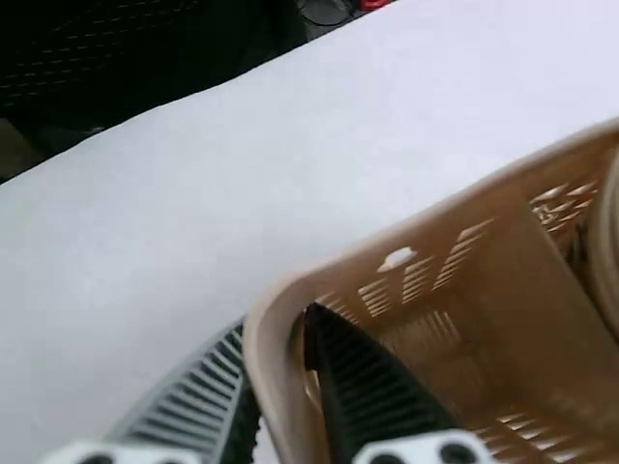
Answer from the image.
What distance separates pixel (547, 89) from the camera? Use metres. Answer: about 0.258 m
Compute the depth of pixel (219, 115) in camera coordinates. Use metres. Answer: about 0.283 m
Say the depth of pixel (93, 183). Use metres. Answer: about 0.279 m
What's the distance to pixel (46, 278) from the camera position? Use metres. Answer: about 0.262 m
